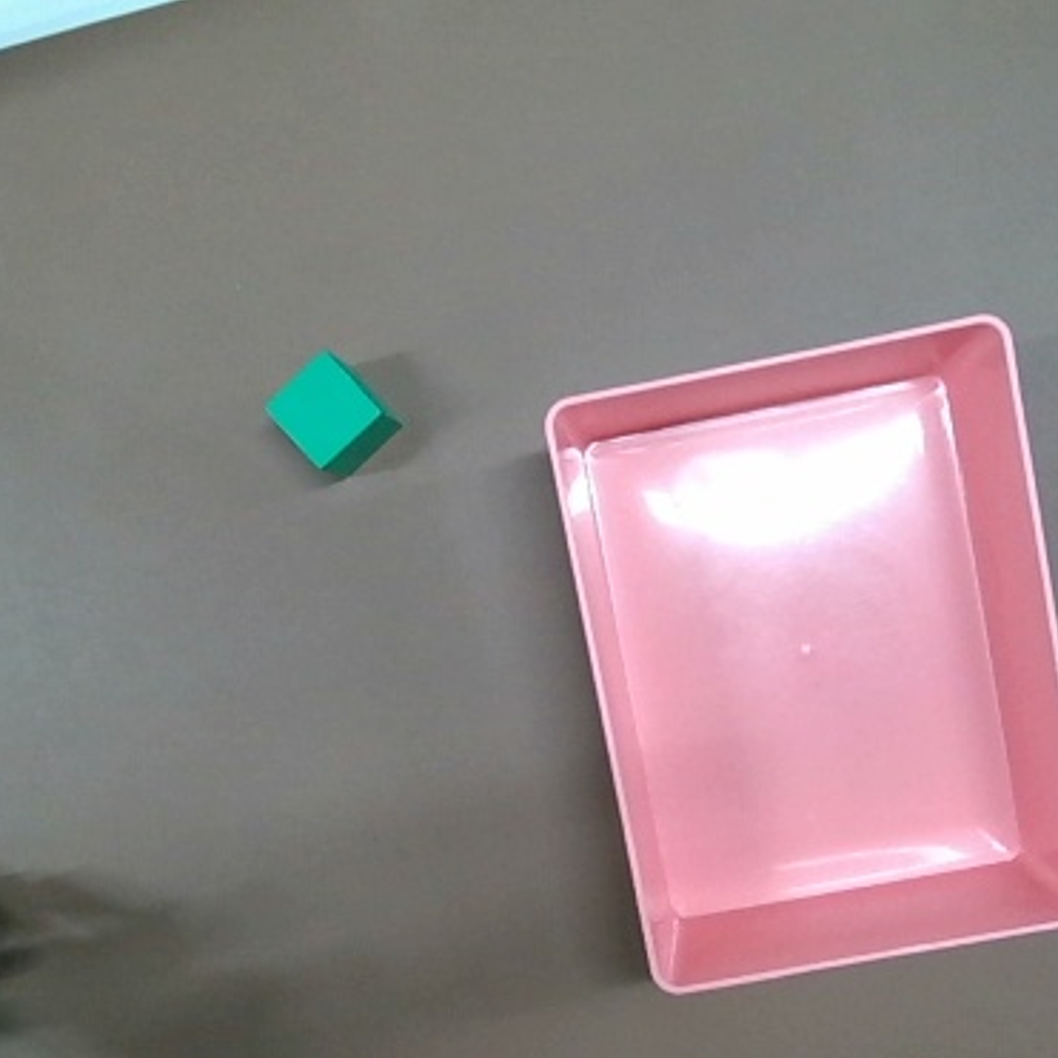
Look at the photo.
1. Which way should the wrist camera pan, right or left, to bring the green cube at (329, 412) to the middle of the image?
Left.
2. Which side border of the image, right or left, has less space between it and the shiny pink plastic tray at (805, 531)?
Right.
